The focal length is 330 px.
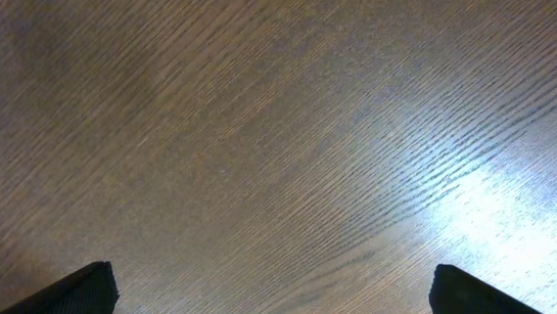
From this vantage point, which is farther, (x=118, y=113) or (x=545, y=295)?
(x=545, y=295)

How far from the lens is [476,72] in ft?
0.706

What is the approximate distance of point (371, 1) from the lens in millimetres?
198

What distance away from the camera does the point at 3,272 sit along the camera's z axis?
221 mm

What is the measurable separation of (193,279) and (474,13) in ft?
0.836

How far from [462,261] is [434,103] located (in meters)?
0.125

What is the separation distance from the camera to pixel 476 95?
21.9 cm

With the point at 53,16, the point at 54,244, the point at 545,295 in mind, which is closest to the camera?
the point at 53,16

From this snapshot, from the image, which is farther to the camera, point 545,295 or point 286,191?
point 545,295

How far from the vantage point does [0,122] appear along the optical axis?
196 millimetres

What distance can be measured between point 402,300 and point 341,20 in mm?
209

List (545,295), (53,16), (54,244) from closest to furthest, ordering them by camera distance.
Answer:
1. (53,16)
2. (54,244)
3. (545,295)

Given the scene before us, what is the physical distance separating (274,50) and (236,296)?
0.174 metres

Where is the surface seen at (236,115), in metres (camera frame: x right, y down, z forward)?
(-0.026, -0.026, 0.208)

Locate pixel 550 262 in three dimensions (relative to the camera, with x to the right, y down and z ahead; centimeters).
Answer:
(21.2, 8.2, 26.1)

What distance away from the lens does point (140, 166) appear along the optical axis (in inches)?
8.29

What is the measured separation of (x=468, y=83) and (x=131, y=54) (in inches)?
8.33

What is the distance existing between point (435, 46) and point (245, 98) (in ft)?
0.403

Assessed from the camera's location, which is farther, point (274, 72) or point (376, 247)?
point (376, 247)

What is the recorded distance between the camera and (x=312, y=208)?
22.9 centimetres

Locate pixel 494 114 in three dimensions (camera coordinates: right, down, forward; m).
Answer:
(0.144, -0.029, 0.224)

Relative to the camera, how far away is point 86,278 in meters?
0.080

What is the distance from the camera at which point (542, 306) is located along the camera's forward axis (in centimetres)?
27.2
